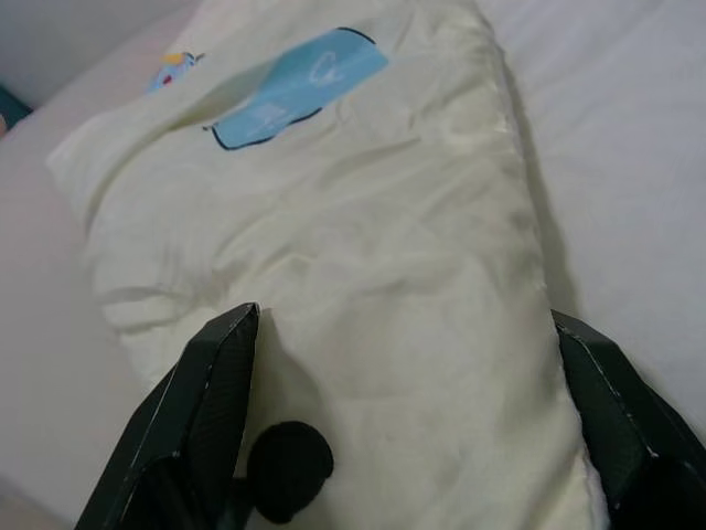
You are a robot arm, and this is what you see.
less depth (pixel (631, 116) vs pixel (690, 213)) - pixel (690, 213)
camera range to pixel (619, 440) - 7.2 cm
pixel (512, 403) camera depth - 8.5 cm
pixel (226, 166) depth (from camera) - 18.2 cm
pixel (620, 432) distance from lens - 7.2 cm
pixel (535, 41) z-depth - 20.4 cm
Euclidean pixel (620, 432)–pixel (226, 166) - 16.0 cm
point-to-point distance pixel (631, 116)–pixel (690, 213) - 4.9 cm
